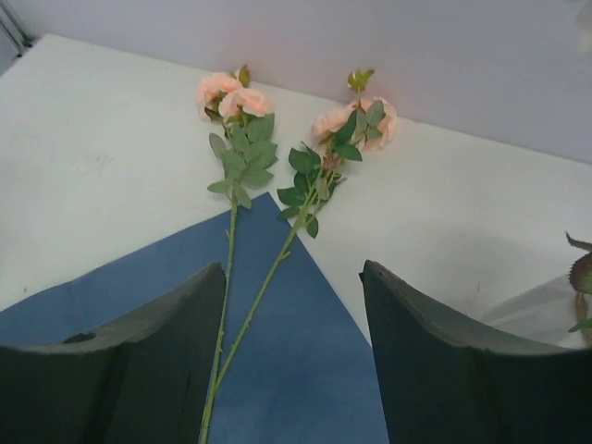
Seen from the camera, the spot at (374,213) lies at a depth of 483 mm.
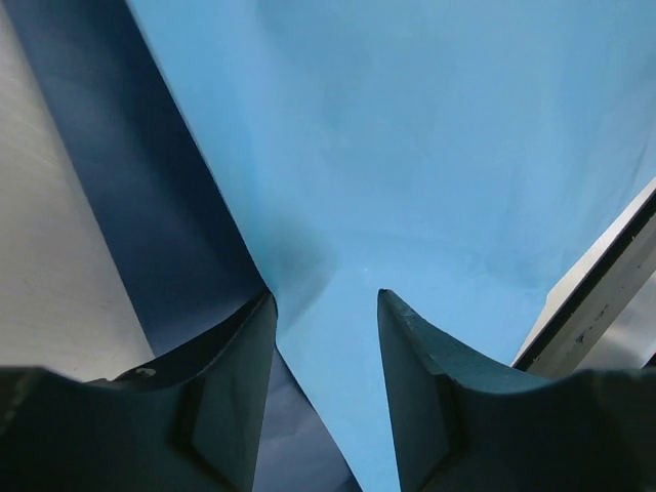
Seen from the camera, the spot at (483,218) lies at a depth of 208 mm.
